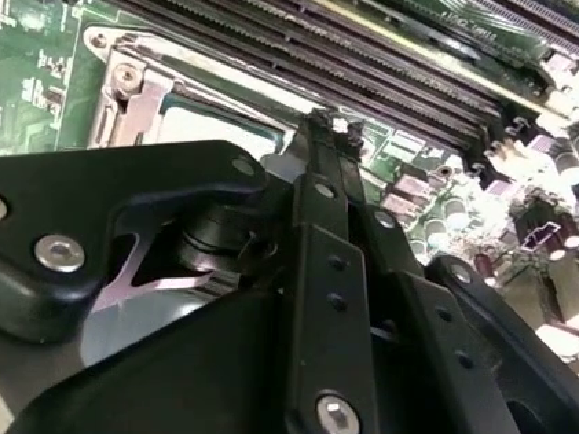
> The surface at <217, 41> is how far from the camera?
About 0.163 m from the camera.
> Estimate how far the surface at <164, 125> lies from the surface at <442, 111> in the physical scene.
Roughly 0.091 m in a straight line.
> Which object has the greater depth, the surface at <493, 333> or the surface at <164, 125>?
My answer is the surface at <164, 125>.
